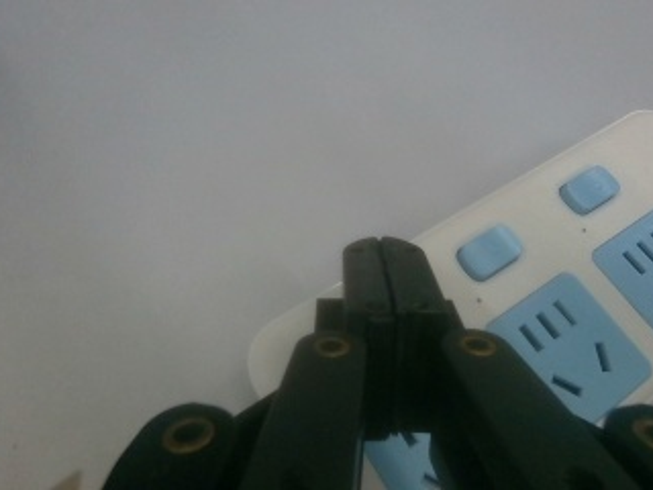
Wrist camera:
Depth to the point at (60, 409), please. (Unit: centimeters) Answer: 13.5cm, roughly.
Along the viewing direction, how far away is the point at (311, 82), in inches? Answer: 7.6in.
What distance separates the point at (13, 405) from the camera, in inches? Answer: It's 5.3in away.
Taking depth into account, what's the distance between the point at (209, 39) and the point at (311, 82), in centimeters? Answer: It's about 5.2cm.
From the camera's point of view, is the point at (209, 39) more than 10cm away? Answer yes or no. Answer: Yes
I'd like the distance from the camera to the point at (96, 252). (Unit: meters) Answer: The point at (96, 252) sits about 0.156m away.
